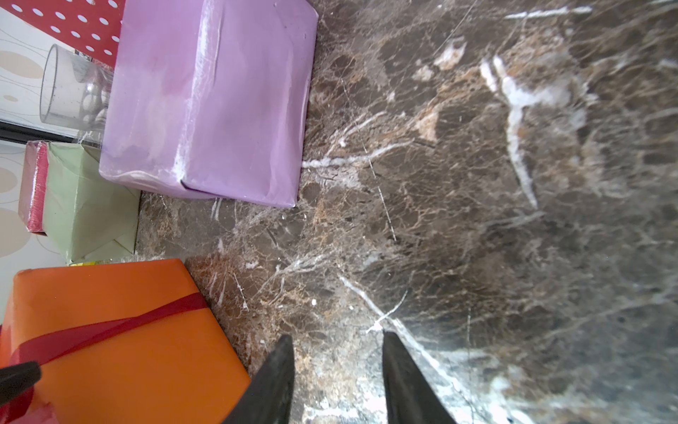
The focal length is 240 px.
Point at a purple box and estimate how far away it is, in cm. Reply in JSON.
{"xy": [209, 99], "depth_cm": 11.7}
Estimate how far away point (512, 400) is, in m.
0.103
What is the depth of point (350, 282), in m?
0.149
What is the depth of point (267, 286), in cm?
18.7
